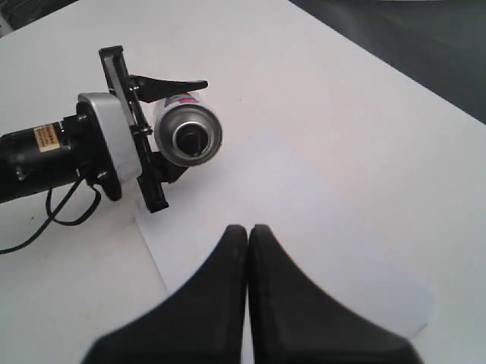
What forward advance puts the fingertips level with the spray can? 8.6 inches
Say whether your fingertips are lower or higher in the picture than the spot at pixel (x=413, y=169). lower
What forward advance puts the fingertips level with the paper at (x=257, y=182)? 13.6 inches
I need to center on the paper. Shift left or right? right
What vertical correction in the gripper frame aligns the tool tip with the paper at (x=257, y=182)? down by 4.5 inches
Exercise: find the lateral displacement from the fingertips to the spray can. left by 1.8 inches
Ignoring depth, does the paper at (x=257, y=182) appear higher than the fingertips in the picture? yes
